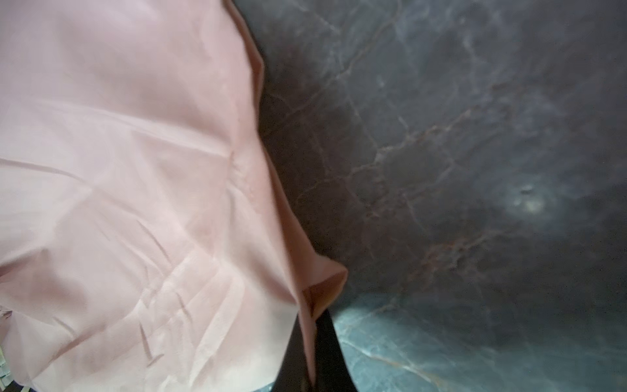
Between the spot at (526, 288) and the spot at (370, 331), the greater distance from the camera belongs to the spot at (370, 331).
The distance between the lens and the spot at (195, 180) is 4.1in.
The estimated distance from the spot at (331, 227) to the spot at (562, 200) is 2.8in.
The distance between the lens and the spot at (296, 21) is 3.2in.
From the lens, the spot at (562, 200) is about 2.5in away.
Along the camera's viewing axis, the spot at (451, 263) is 3.1in out.
